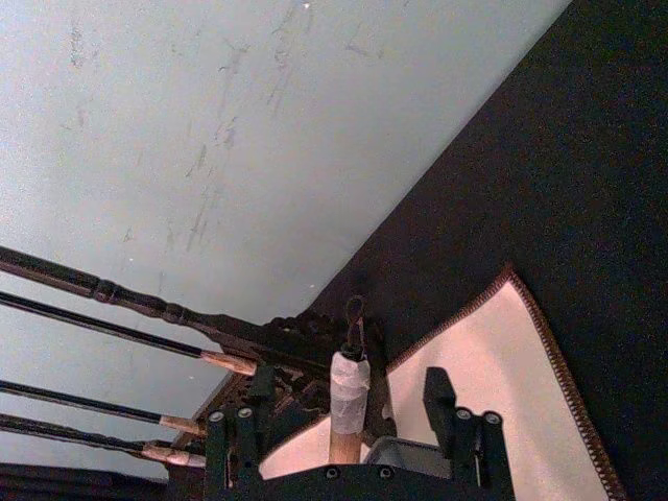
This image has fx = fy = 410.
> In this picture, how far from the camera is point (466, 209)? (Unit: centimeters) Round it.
30 centimeters
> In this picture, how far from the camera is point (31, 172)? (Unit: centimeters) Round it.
36 centimeters
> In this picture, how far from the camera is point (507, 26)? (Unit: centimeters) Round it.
29 centimeters
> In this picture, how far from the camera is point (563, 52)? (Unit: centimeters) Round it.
26 centimeters
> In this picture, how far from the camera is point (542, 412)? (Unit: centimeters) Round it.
19 centimeters
